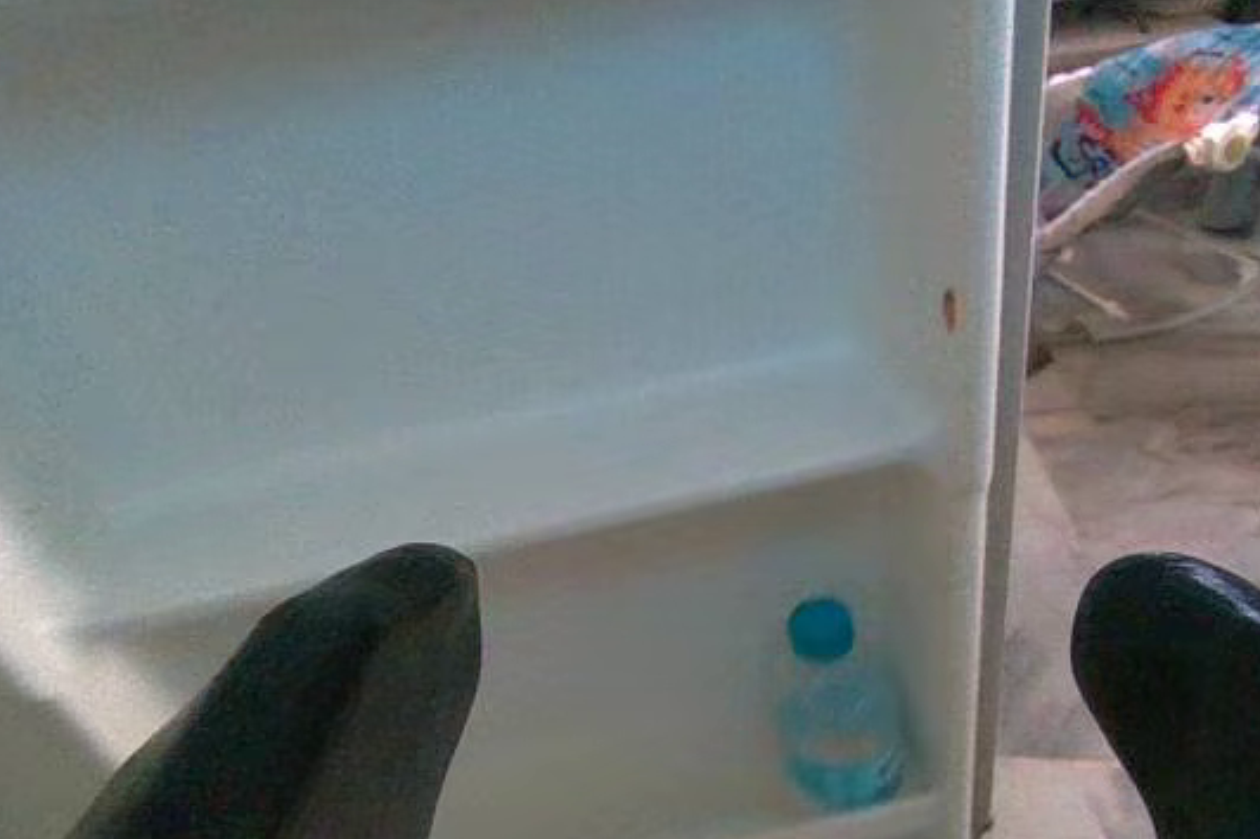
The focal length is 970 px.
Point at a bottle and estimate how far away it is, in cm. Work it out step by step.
Location: (839, 719)
Edges: (782, 703), (898, 703)
Size in pixels = 898 - 782 = 116 px
Physical size ≈ 5.7 cm
Distance = focal length × physical size / size in pixels = 970 × 5.7 / 116 = 47.7 cm
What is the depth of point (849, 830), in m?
0.493
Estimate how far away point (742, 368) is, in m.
0.382
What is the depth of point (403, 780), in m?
0.082
